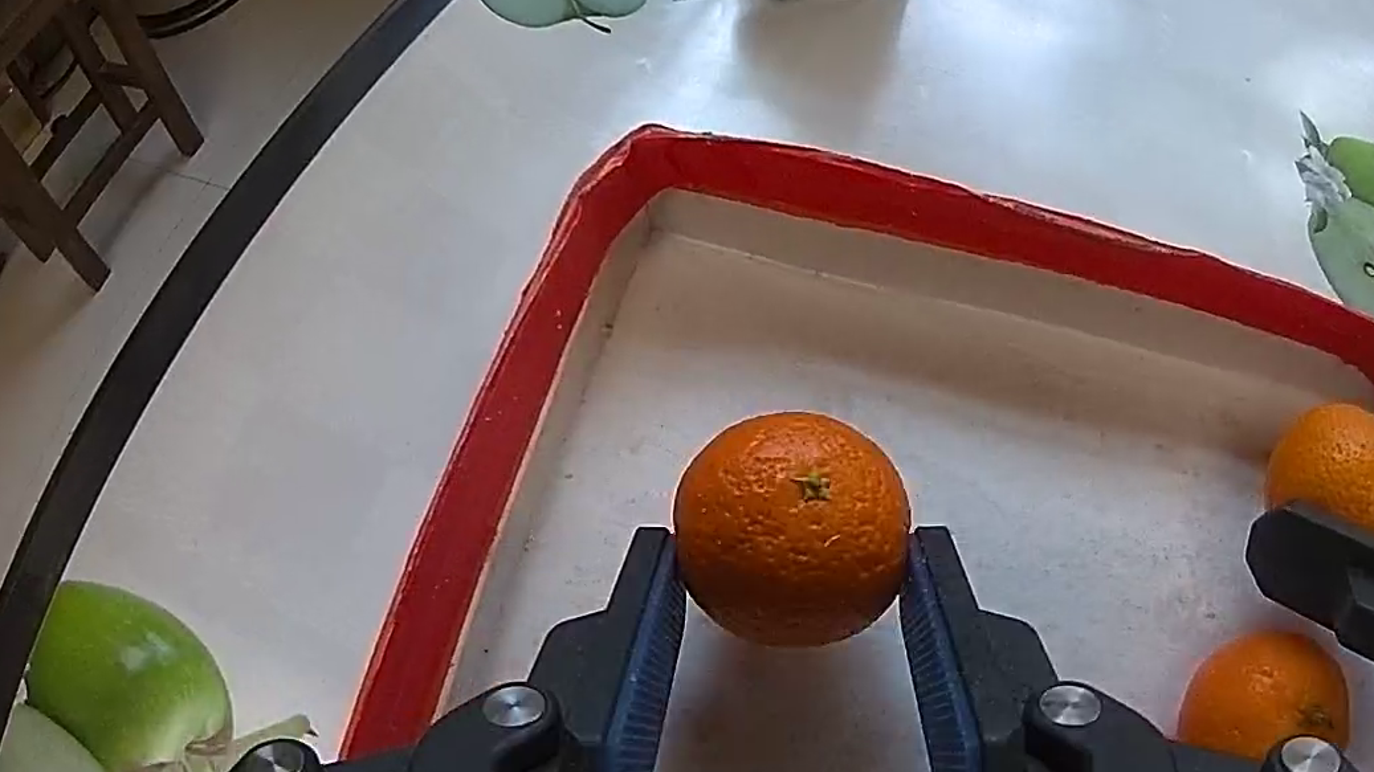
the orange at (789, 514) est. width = 3.3 cm.
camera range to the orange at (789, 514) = 10.6 cm.
